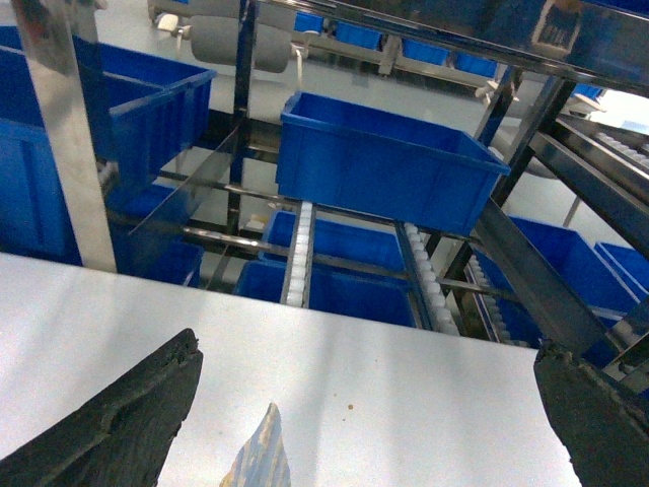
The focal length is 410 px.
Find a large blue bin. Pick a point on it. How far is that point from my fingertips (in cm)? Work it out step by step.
Where the fingertips would meet: at (368, 346), depth ≈ 10.1 cm
Large blue bin: at (350, 156), depth ≈ 80.6 cm
Ahead = object depth − fingertip depth = 80.6 − 10.1 = 70.5 cm
Right of the fingertips ≈ 2.8 cm
Down from the fingertips ≈ -21.6 cm
Distance = √(ahead² + right² + down²) = √(70.5² + 2.8² + (-21.6)²) = 73.8 cm
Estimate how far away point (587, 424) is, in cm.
8.4
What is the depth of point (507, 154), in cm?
106.1
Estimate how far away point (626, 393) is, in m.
0.081
